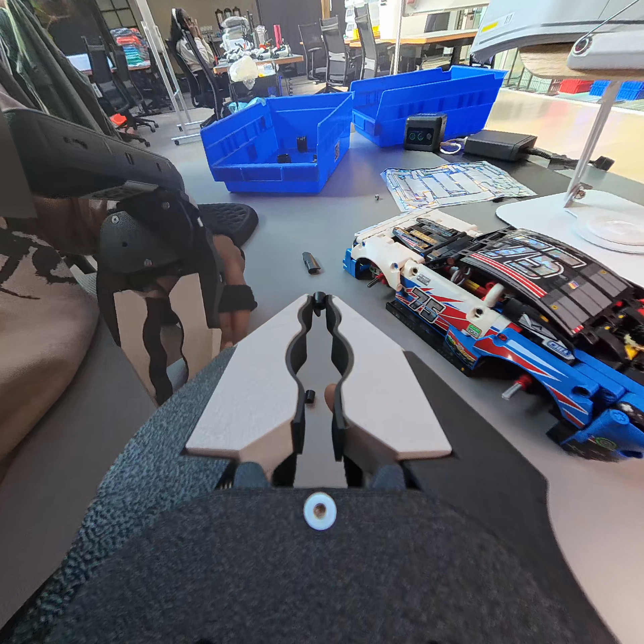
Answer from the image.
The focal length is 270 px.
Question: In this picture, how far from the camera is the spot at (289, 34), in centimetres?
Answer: 491.7 cm.

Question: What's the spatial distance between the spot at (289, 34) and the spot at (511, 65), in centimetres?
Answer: Close to 379.6 cm.

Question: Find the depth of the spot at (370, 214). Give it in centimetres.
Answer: Somewhere near 41.0 cm.

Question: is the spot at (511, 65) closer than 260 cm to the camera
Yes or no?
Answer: No

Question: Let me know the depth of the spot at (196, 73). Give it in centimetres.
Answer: Close to 337.3 cm.

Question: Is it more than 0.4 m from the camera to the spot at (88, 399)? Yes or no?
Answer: No

